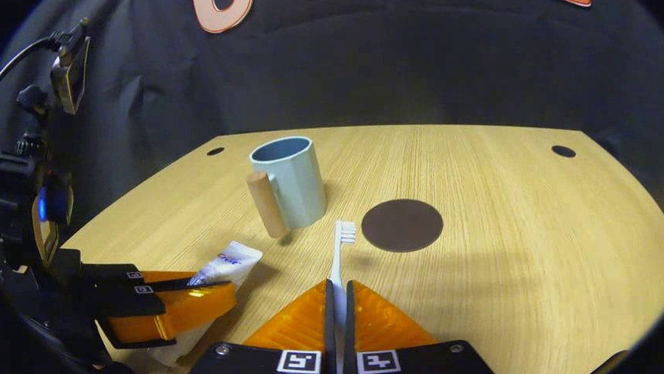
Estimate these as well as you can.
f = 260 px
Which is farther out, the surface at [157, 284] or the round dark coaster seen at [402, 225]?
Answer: The round dark coaster seen at [402, 225]
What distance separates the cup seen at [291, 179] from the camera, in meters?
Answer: 0.25 meters
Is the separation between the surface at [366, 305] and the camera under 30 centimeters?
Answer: Yes
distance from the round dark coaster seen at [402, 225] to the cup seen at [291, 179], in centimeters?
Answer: 13 centimeters
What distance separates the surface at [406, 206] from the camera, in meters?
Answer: 0.28 meters
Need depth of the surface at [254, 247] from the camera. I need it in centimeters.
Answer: 27 centimeters
